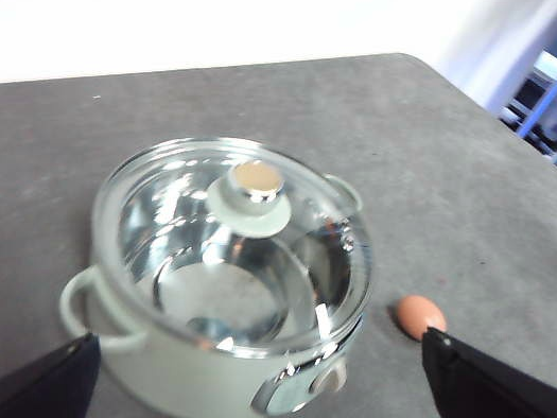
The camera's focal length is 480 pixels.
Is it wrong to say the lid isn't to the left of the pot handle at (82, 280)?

no

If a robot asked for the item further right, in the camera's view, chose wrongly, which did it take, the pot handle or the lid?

the pot handle

